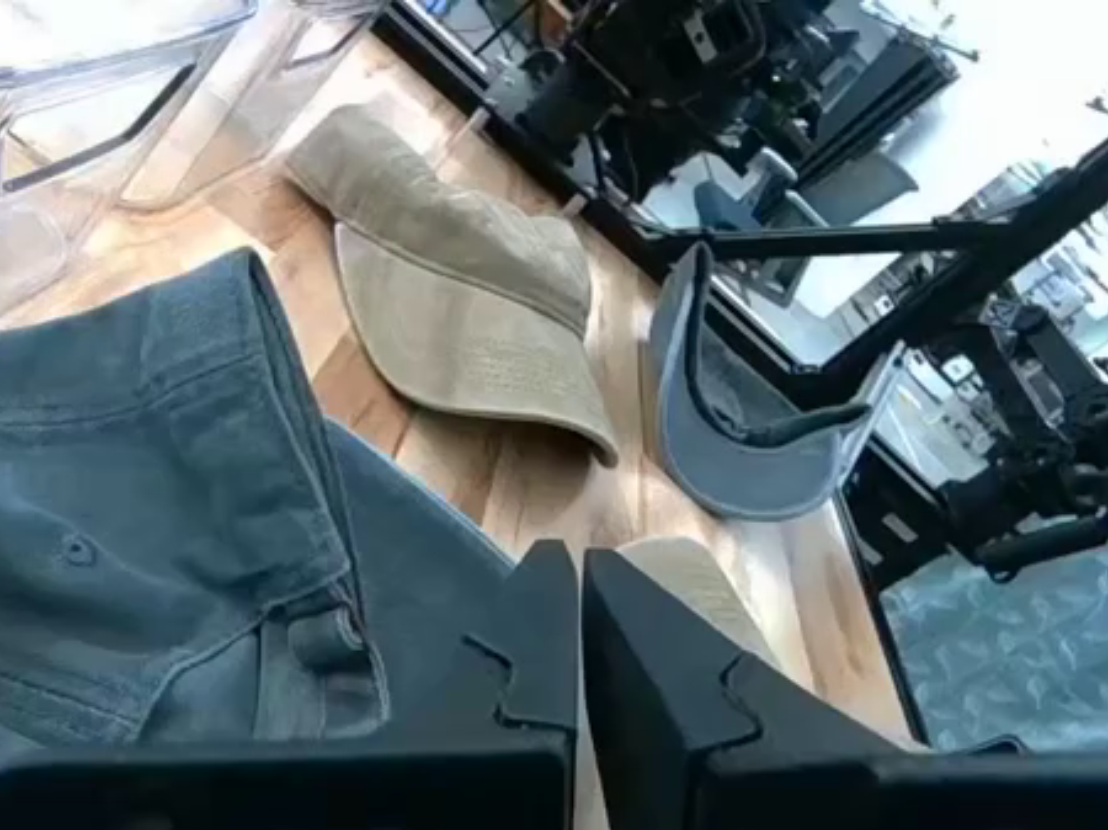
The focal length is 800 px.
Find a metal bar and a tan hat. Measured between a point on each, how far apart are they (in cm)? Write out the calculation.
Metal bar: at (944, 235), depth ≈ 66.2 cm
Tan hat: at (461, 269), depth ≈ 42.1 cm
Gap in the image plane ≈ 39.1 cm
Depth gap = 66.2 - 42.1 = 24.1 cm
Straight-line distance = sqrt(gap in the image plane^2 + depth gap^2) = sqrt(39.1^2 + 24.1^2) = 45.9 cm
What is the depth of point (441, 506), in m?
0.240
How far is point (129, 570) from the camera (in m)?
0.186
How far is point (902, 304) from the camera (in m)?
0.746
